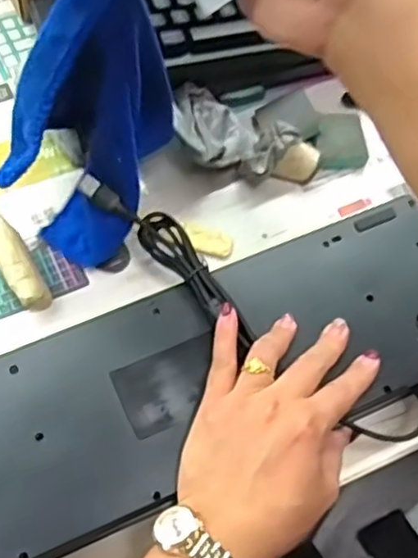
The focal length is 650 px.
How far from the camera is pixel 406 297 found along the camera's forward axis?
1.555 ft

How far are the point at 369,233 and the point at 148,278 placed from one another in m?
0.165

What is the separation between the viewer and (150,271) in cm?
49.3

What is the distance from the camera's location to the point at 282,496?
0.363m

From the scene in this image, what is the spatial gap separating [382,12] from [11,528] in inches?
13.21

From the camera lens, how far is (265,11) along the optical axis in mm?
331

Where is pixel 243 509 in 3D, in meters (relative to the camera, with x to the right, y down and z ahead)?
(0.019, 0.127, 0.358)

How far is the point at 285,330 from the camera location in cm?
43.6

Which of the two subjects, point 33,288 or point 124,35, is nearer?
point 124,35

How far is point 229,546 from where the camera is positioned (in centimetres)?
34.9

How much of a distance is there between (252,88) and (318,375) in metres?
0.275

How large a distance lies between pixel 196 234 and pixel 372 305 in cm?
14.1

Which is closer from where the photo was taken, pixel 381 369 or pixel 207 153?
pixel 381 369

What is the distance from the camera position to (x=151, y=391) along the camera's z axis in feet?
1.402

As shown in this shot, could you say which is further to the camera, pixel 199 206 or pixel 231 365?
pixel 199 206

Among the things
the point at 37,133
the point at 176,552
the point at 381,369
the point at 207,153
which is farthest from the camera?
the point at 207,153

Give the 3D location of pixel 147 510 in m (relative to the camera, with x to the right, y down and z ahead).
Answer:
(-0.038, 0.142, 0.394)

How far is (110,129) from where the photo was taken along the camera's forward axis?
419mm

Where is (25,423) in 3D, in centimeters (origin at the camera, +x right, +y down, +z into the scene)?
(-11.7, 9.2, 40.5)

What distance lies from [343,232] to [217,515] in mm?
236

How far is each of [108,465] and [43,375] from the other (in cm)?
7.4

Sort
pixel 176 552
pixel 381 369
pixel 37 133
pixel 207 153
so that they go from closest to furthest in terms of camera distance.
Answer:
pixel 176 552
pixel 37 133
pixel 381 369
pixel 207 153

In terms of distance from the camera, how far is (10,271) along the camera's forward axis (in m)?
0.458
